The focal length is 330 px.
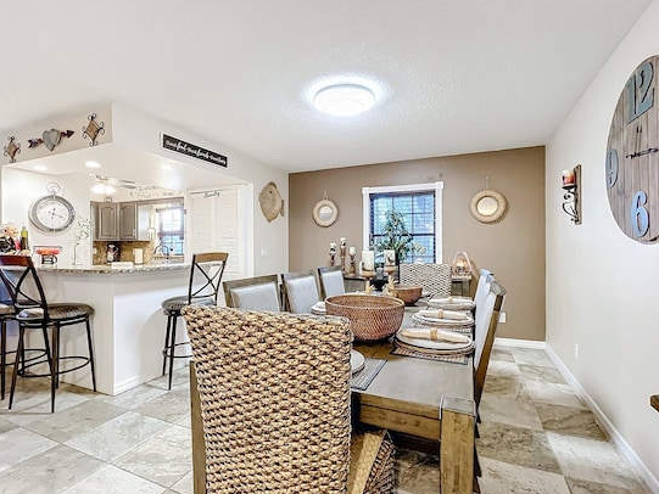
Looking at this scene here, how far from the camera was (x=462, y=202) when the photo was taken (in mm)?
4373

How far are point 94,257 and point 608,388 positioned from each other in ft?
25.3

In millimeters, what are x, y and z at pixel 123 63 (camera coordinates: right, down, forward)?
(-1345, -1195, 2129)

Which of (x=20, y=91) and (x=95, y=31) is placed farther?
(x=20, y=91)

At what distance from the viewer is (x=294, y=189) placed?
17.7 ft

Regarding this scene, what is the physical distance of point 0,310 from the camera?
2551 mm

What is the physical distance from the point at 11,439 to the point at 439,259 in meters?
4.36

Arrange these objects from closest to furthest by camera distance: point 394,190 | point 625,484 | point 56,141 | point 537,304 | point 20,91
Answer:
point 625,484, point 20,91, point 56,141, point 537,304, point 394,190

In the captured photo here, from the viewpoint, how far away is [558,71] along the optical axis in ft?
7.63

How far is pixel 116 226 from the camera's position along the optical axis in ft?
21.2

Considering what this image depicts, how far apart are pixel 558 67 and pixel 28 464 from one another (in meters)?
4.02

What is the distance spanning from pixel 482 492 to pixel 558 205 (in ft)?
9.40

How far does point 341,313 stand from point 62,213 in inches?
167

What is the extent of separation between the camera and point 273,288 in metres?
2.05

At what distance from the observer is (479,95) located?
2.67 meters

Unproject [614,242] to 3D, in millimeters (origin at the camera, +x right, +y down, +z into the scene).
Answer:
(1768, -27, 2124)

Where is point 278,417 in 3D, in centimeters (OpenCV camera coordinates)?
(-14, 45, 88)

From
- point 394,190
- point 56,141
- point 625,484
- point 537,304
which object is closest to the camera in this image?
point 625,484

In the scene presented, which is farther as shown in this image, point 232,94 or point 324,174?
point 324,174

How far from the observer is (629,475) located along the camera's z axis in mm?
1787

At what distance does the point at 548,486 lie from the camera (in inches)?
66.6

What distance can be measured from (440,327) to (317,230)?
3526 mm

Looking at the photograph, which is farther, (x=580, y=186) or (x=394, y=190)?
(x=394, y=190)
